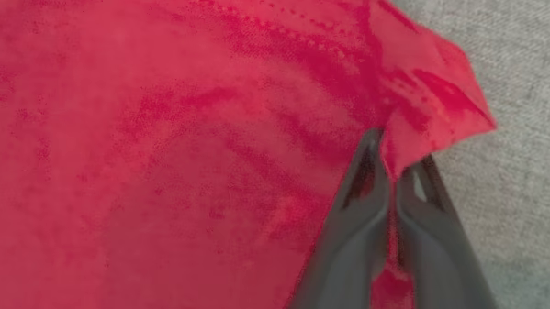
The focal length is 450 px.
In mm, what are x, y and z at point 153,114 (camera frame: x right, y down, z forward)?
(-32, -11, 131)

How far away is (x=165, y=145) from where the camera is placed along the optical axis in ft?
0.428

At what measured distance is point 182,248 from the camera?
0.124 metres

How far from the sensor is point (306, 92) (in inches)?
4.80

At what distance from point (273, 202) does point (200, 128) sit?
0.092ft

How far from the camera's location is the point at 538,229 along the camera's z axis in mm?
116

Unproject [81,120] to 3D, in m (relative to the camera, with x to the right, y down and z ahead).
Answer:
(-0.051, -0.010, 0.134)

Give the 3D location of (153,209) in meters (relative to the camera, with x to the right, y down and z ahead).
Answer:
(-0.031, 0.014, 0.129)

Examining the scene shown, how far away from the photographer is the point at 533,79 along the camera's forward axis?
11.4 centimetres

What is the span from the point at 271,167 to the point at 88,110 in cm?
5.2

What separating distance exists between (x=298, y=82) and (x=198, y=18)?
0.033 metres

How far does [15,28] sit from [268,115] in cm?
7.4

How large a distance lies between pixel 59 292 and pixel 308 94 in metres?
0.077

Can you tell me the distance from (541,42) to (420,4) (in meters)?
0.037

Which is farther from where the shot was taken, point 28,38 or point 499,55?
point 28,38

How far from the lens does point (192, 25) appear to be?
128 mm

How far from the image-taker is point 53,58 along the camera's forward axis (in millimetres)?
135

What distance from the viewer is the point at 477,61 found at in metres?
0.116

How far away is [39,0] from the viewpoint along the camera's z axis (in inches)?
5.27
